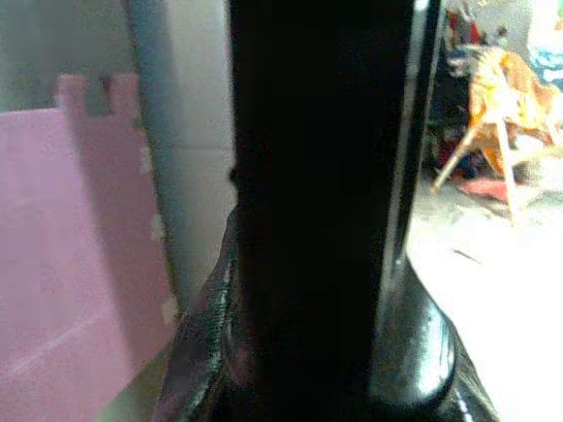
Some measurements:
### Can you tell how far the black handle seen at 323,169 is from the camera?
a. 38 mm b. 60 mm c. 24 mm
b

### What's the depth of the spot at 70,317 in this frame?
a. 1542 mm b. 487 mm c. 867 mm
b

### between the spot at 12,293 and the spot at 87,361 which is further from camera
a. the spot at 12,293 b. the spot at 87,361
b

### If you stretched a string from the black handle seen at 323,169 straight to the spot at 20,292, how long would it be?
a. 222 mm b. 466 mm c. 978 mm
b

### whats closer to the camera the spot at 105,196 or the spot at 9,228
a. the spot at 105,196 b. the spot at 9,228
b

